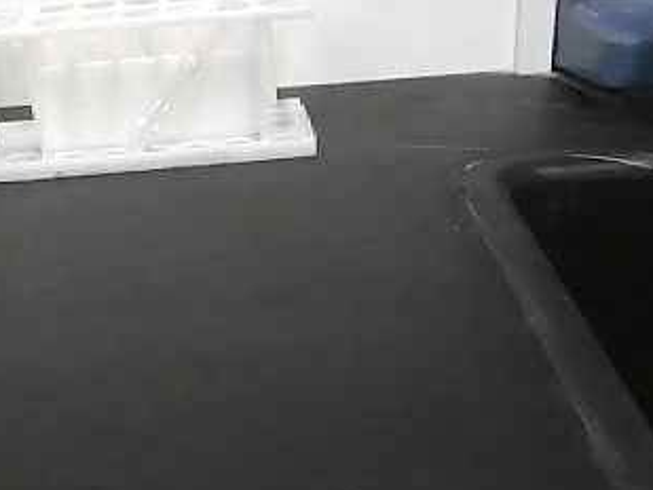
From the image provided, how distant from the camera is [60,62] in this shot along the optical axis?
26.78 inches

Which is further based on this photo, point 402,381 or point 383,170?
point 383,170

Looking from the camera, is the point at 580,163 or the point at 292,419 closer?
the point at 292,419

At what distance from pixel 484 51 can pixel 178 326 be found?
1.447ft

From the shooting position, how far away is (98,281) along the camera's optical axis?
53.9 cm

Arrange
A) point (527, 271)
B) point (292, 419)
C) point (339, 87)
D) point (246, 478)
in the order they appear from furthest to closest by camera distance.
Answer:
point (339, 87) → point (527, 271) → point (292, 419) → point (246, 478)

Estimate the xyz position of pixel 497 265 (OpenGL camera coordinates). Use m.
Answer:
(0.086, -0.011, -0.545)

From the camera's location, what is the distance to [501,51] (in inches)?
33.27

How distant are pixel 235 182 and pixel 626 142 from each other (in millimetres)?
250

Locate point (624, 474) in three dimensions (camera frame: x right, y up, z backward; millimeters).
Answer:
(106, -83, -385)

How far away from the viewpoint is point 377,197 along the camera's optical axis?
2.058 feet

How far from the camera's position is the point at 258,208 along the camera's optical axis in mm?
620

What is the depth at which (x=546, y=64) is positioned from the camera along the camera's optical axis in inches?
32.90

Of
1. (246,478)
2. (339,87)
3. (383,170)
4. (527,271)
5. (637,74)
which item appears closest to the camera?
(246,478)

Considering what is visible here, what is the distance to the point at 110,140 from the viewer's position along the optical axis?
0.694 m

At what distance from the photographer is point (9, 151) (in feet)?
2.268

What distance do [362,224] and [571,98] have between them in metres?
0.255

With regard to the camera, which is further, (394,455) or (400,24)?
(400,24)

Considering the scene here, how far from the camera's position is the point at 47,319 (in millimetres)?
504

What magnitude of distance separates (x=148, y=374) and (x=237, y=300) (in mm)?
76

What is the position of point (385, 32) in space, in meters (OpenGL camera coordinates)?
(0.045, 0.164, -0.830)

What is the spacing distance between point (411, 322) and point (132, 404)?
13.8 cm

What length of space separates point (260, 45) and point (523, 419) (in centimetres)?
34.6
